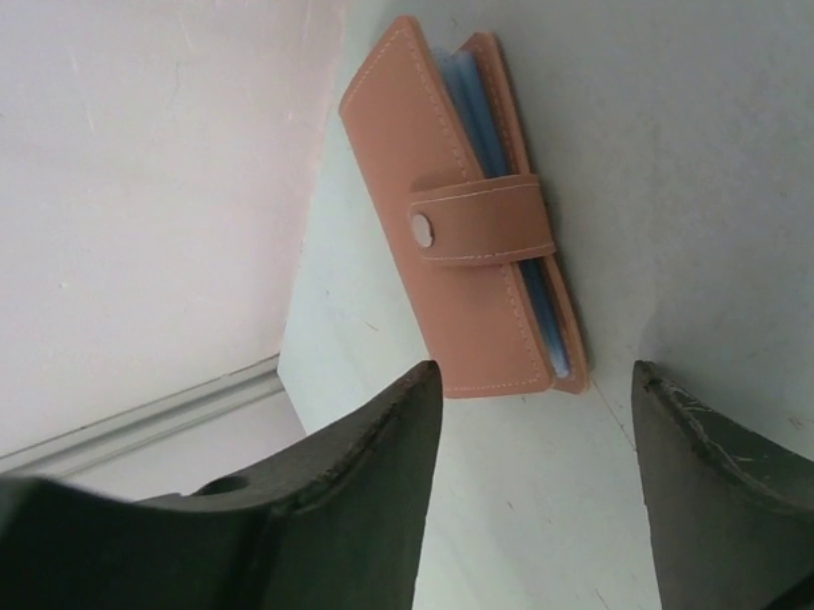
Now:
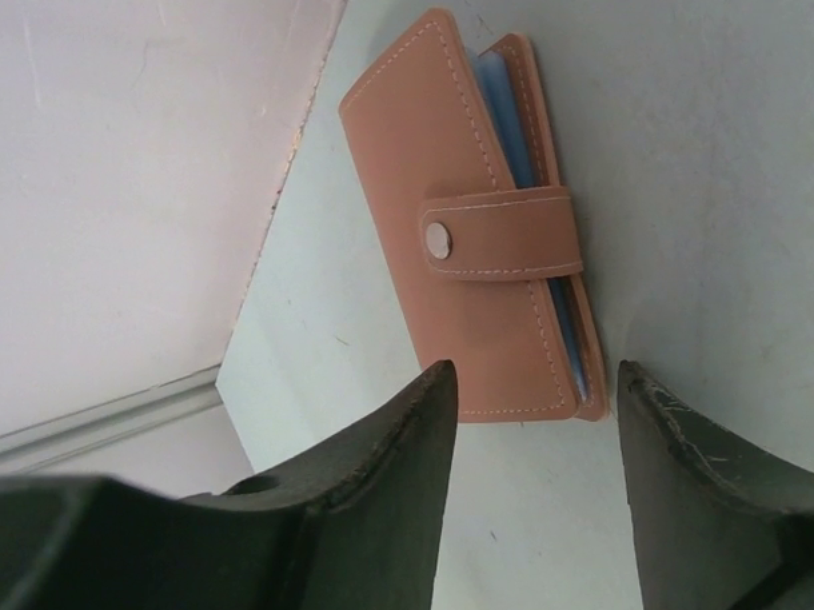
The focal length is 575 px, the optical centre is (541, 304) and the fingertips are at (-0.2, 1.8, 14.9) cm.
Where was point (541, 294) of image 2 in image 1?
[512, 276]
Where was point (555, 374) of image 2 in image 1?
[530, 350]
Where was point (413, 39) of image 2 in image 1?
[387, 45]
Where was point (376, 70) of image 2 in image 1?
[362, 75]
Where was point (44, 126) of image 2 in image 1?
[99, 145]
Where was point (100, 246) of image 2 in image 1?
[160, 249]
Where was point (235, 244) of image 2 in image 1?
[278, 241]
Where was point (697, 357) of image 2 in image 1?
[660, 329]
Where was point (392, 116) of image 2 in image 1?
[380, 118]
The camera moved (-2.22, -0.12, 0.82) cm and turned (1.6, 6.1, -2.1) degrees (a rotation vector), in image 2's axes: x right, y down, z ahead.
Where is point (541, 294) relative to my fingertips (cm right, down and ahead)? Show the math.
In image 1: (512, 276)
Lens distortion: small
Corrected for the turn = (512, 276) rotated by (-1.6, -6.1, 2.1) degrees = (451, 290)
Parallax in x = 451 - 541 = -90 px
Pixels from centre = 451 - 541 = -90 px
Depth = (focal length · move right - pixels from centre · move ahead) / parallax = (575 · (-2.22) - (-90) · 0.82) / (-90) = (-1276.5 - (-73.8)) / (-90) = -1202.7 / (-90) = 13.4 cm
Right of the camera = (x - centre x) · depth / focal length = (541 - 541) · 13.4 / 575 = 0.0 cm
Down from the camera = (y - centre y) · depth / focal length = (294 - 304) · 13.4 / 575 = -0.2 cm
From the fingertips = (right, down, depth) - fingertips = (0.0, -0.2, 13.4) - (-0.2, 1.8, 14.9) = (0.2, -2.0, -1.5) cm
Would the fingertips close on that exact spot? no
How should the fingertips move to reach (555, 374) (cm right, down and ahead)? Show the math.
In image 1: (530, 350)
Lens distortion: small
Corrected for the turn = (530, 350) rotated by (-1.6, -6.1, 2.1) degrees = (466, 365)
Parallax in x = 466 - 555 = -89 px
Pixels from centre = 466 - 541 = -75 px
Depth = (focal length · move right - pixels from centre · move ahead) / parallax = (575 · (-2.22) - (-75) · 0.82) / (-89) = (-1276.5 - (-61.5)) / (-89) = -1215 / (-89) = 13.7 cm
Right of the camera = (x - centre x) · depth / focal length = (555 - 541) · 13.7 / 575 = 0.3 cm
Down from the camera = (y - centre y) · depth / focal length = (374 - 304) · 13.7 / 575 = 1.7 cm
From the fingertips = (right, down, depth) - fingertips = (0.3, 1.7, 13.7) - (-0.2, 1.8, 14.9) = (0.5, -0.1, -1.2) cm
Would the fingertips close on that exact spot? maybe
